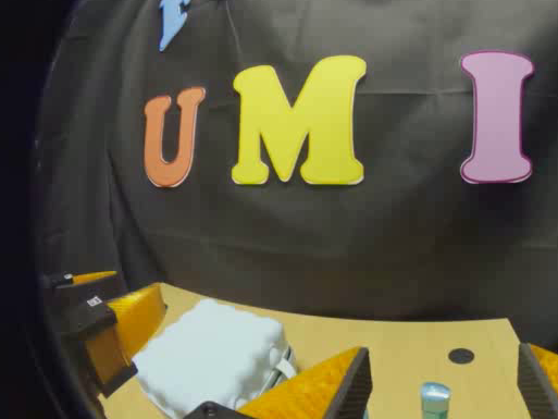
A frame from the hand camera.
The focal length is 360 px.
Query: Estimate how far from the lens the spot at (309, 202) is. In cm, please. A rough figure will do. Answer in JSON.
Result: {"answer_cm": 83}
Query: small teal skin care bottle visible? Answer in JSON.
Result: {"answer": true}
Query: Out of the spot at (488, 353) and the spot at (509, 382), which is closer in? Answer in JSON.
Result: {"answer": "spot at (509, 382)"}
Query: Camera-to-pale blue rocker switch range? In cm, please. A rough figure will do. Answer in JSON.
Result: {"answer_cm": null}
